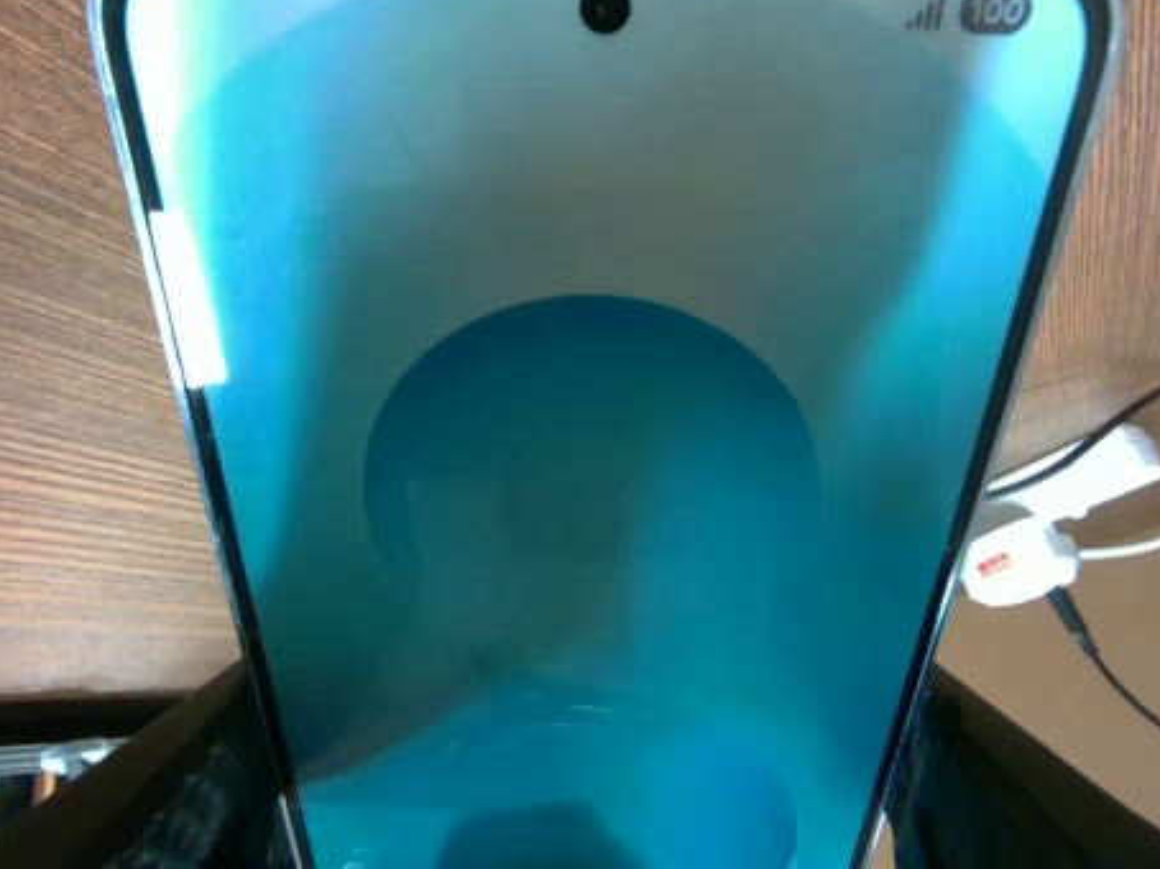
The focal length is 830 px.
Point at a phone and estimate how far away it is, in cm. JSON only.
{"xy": [601, 213], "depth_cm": 6.1}
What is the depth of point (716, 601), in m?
0.077
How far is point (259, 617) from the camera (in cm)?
7.5
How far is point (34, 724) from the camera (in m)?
0.361
